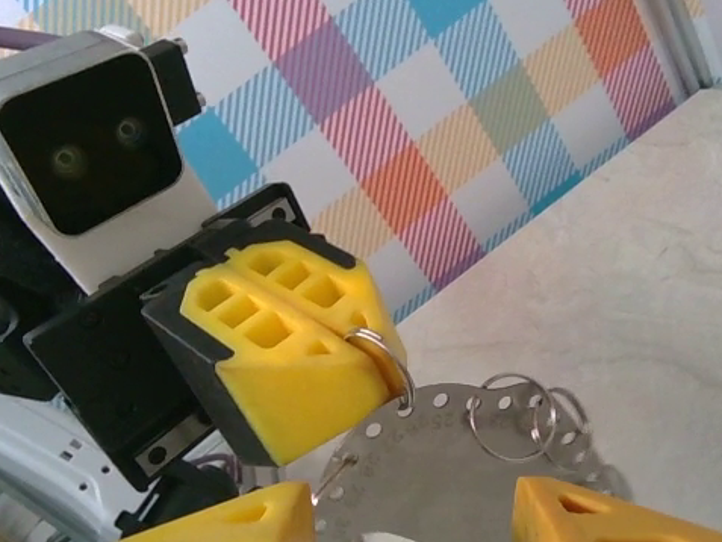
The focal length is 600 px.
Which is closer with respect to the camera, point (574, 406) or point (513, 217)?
point (574, 406)

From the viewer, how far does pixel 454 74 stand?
747 millimetres

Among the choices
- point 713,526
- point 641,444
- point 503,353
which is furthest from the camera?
point 503,353

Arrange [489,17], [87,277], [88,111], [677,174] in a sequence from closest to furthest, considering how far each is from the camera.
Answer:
[88,111], [87,277], [677,174], [489,17]

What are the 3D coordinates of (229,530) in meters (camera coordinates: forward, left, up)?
(0.075, 0.017, -0.033)

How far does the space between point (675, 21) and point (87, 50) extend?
32.43 inches

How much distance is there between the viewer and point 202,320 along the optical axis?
6.19 inches

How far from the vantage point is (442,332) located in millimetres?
682

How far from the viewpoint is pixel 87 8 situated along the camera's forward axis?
25.40 inches

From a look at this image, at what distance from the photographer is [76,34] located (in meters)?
0.165

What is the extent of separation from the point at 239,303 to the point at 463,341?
1.657ft

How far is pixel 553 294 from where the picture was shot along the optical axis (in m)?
0.609

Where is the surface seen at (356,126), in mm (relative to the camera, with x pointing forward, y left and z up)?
(738, 4, 177)

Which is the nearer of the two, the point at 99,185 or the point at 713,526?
the point at 99,185

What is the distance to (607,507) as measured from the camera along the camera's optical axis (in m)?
0.075

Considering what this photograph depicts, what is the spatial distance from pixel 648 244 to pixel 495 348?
0.185 m

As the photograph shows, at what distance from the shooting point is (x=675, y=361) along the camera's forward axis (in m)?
0.445

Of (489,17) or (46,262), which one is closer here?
(46,262)

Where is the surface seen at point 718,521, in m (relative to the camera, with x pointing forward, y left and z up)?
(0.333, -0.213, -0.149)

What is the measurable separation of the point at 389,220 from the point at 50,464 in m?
0.475

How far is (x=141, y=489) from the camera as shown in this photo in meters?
0.197

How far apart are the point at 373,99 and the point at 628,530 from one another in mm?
707

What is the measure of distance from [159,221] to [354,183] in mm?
577
